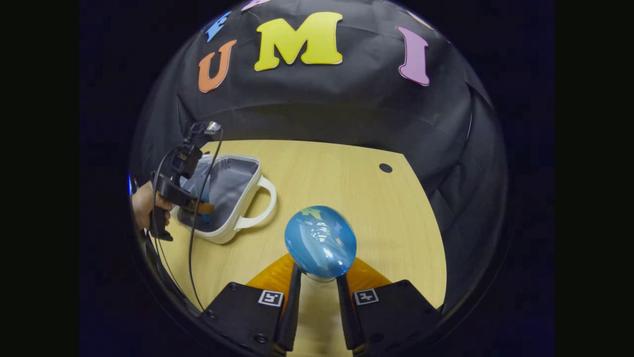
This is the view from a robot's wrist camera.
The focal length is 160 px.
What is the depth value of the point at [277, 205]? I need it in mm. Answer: approximately 435 millimetres
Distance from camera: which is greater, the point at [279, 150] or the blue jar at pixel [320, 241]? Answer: the point at [279, 150]
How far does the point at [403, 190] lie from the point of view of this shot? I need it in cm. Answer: approximately 48.4 centimetres
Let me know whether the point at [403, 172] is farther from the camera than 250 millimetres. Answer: yep
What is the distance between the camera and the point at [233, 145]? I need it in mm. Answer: approximately 697 millimetres
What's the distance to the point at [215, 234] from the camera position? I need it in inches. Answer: approximately 11.5 inches
